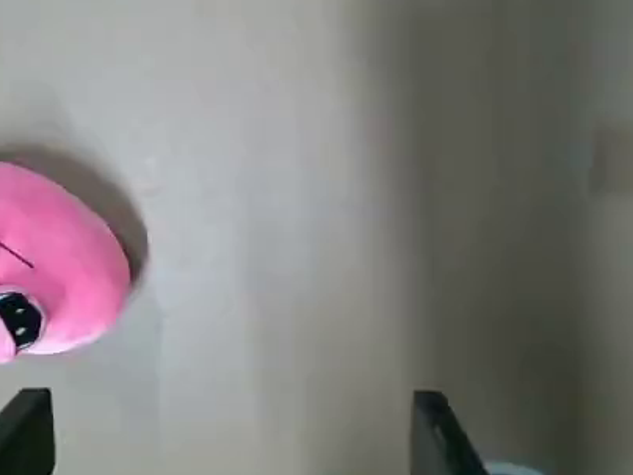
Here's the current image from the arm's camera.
Report the distance the pink plush lies ahead of the fingertips along the gripper's heading. Use centimetres. -> 32.8 centimetres
What lateral offset do the fingertips have to make up to be aligned with the pink plush? Use centimetres. -> 20.0 centimetres to the left
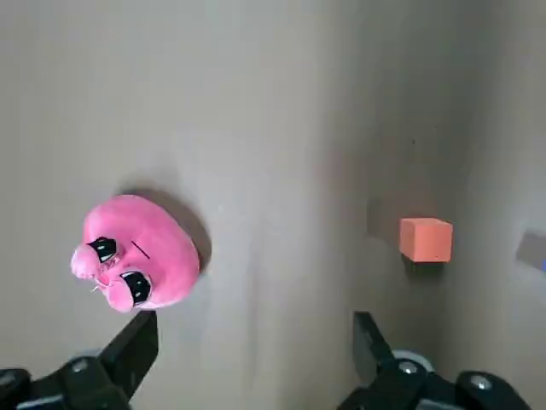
Report the distance the orange foam square block lies ahead of the fingertips along the gripper's heading. Use centimetres. -> 37.1 centimetres
What lateral offset do the fingertips have to make up to be aligned with the orange foam square block? Use centimetres. -> 24.2 centimetres to the right
